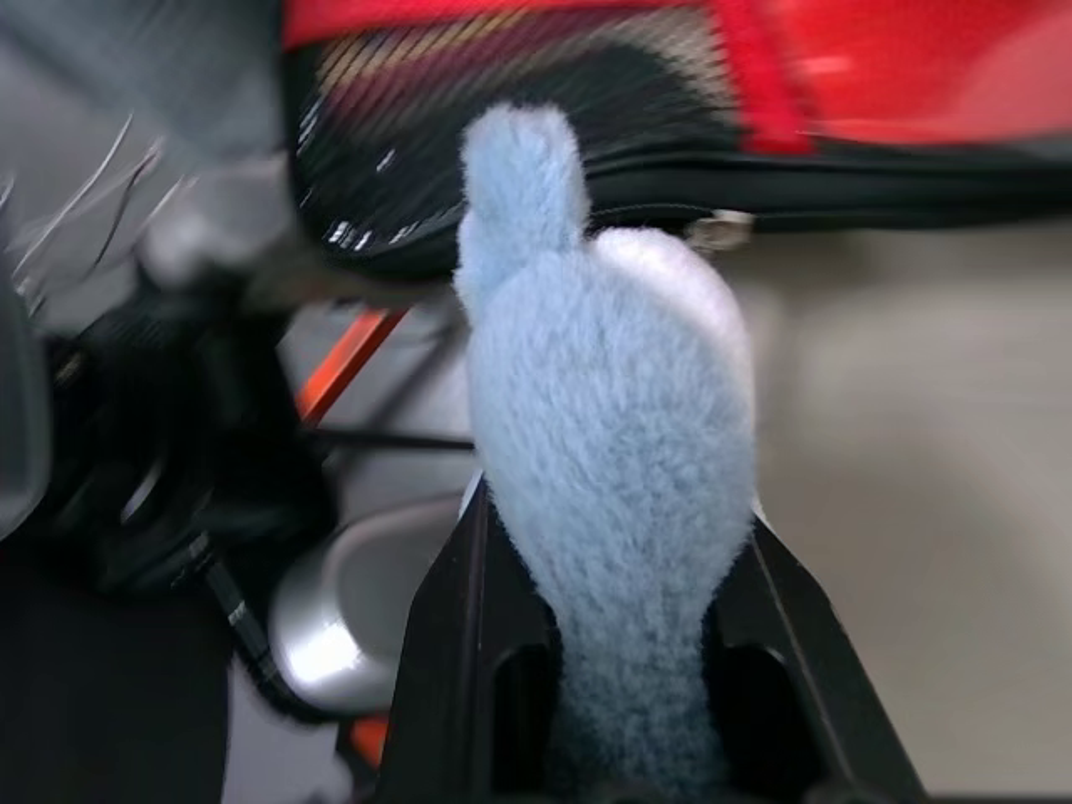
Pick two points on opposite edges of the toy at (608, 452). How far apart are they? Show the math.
Real span: about 2.8 cm
Opposite edges: (482, 468), (754, 434)
Apparent span = sqrt((754 - 482)^2 + (468 - 434)^2) = 274 px
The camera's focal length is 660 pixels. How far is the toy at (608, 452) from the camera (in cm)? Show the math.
Depth = focal length * real span / apparent span = 660 * 2.8 / 274 = 6.7 cm
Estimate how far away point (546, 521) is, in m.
0.06
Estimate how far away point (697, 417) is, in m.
0.06
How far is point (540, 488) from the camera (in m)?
0.06
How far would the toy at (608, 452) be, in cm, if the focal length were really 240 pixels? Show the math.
Depth = focal length * real span / apparent span = 240 * 2.8 / 274 = 2.5 cm
